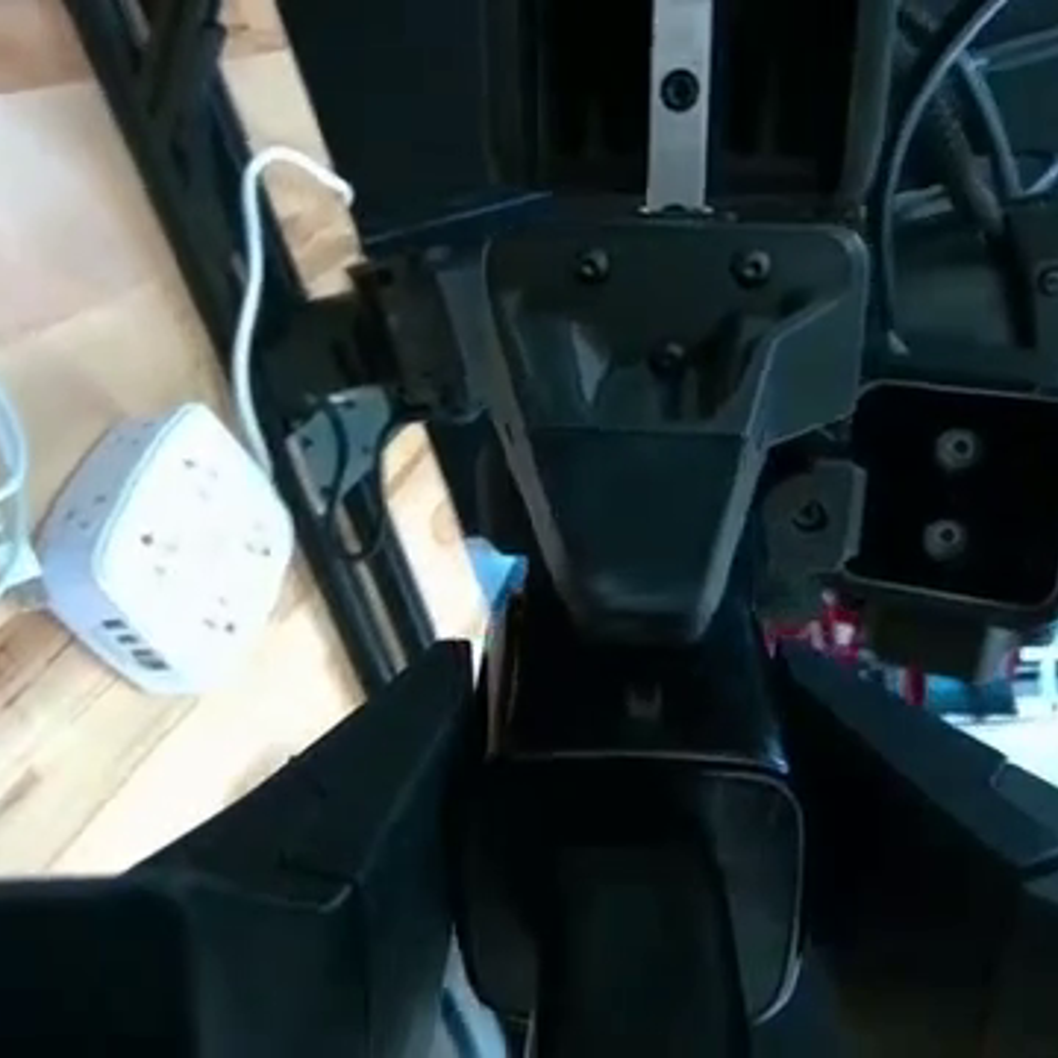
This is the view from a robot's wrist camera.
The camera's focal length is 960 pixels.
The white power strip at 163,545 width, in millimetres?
113 millimetres wide.
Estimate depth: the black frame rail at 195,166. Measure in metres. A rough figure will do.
It's roughly 0.48 metres from the lens.
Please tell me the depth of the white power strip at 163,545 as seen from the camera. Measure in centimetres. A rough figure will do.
40 centimetres.
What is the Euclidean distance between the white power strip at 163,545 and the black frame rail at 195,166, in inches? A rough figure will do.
Close to 8 inches.
